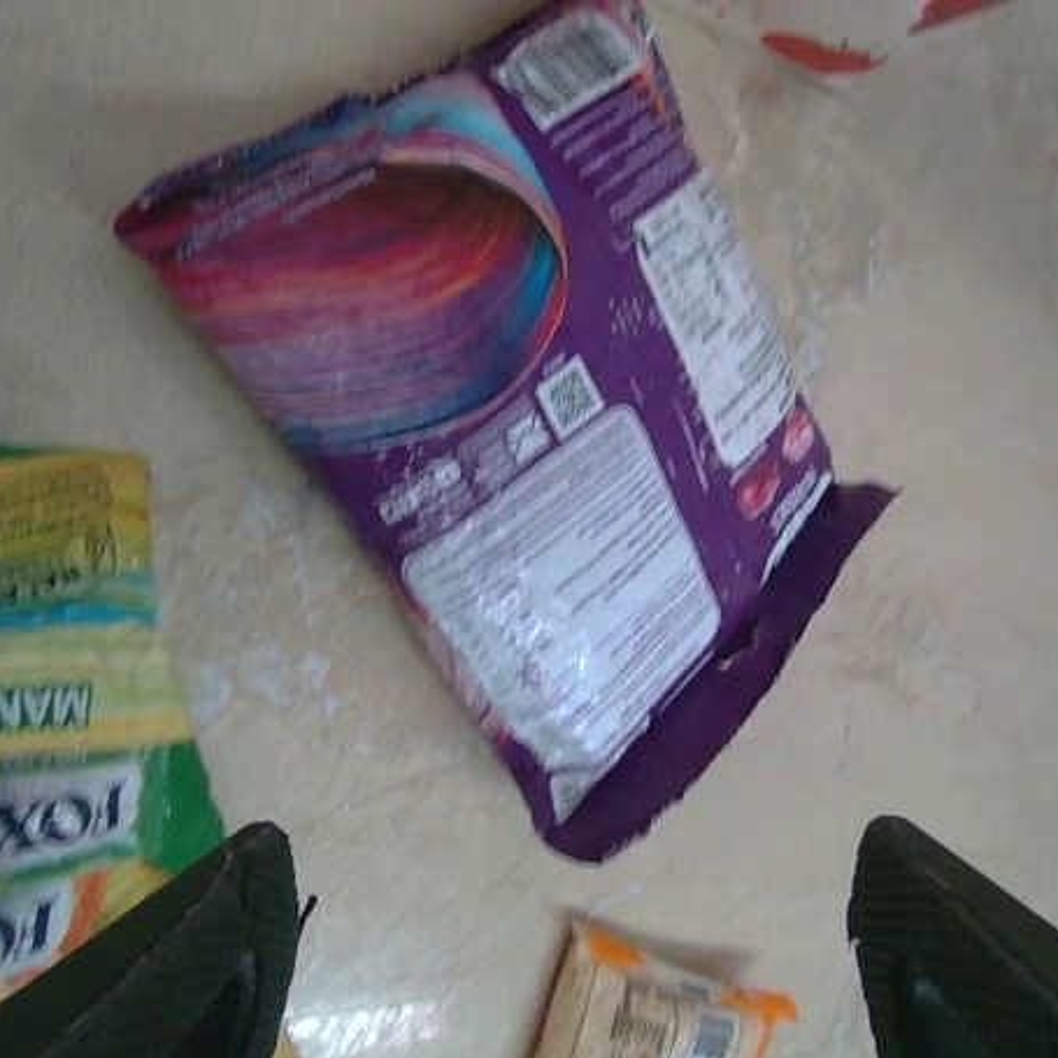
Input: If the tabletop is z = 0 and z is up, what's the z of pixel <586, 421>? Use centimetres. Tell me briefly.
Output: It's 3.1cm up.
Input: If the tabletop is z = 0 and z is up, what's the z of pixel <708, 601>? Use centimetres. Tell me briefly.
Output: It's 2.9cm up.
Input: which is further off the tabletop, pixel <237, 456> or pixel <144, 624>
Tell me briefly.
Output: It's pixel <144, 624>.
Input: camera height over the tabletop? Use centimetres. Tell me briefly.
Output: The camera is at 17.0cm.
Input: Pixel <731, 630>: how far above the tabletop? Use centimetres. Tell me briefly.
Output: It's 2.5cm up.
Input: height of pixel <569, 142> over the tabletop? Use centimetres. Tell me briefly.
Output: Its height is 3.1cm.
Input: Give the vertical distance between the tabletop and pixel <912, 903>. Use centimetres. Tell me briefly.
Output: It's 12.7cm up.
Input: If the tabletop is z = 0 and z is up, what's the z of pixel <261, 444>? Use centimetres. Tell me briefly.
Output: Its height is 0.0cm.
